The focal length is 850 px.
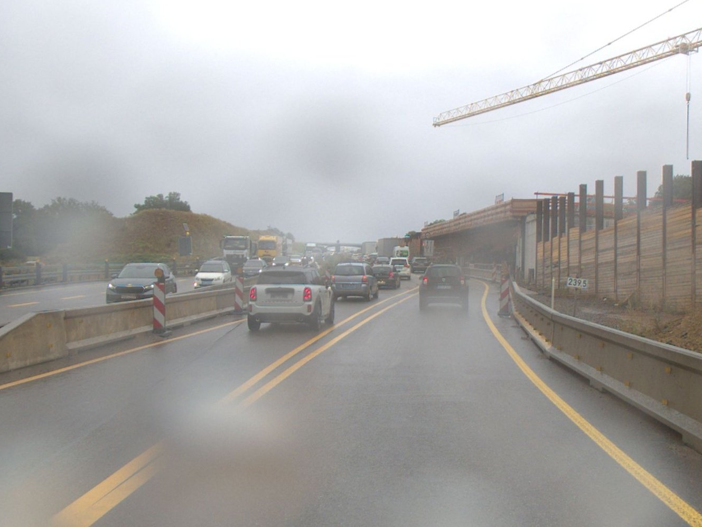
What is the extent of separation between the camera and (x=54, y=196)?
37.5ft

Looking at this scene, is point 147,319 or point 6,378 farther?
point 147,319

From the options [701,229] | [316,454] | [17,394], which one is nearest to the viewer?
[316,454]

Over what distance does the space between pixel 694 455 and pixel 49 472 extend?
776 centimetres

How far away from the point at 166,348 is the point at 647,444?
527 inches

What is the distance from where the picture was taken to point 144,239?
65.5ft

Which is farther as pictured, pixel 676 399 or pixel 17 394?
pixel 17 394

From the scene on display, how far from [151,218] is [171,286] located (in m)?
1.58

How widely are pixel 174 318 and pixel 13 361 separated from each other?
350 inches

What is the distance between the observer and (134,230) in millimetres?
19781

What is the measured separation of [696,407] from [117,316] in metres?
12.8

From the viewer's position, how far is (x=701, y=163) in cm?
3488

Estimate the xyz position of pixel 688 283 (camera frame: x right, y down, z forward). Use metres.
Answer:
(14.20, 0.80, 35.35)

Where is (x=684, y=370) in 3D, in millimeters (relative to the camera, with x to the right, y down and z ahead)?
(3459, 1062, 8702)

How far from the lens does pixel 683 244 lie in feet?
117

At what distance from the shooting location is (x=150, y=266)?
65.6 feet

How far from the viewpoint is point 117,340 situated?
58.3 ft

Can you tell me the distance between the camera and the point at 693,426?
25.9 ft

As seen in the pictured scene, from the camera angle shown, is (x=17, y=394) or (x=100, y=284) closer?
(x=17, y=394)

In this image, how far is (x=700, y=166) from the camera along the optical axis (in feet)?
115

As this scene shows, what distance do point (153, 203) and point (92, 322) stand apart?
13.4ft

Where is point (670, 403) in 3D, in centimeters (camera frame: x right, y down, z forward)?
(336, 140, 884)

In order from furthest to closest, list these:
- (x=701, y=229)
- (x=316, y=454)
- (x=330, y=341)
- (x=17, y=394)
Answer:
(x=701, y=229) → (x=330, y=341) → (x=17, y=394) → (x=316, y=454)
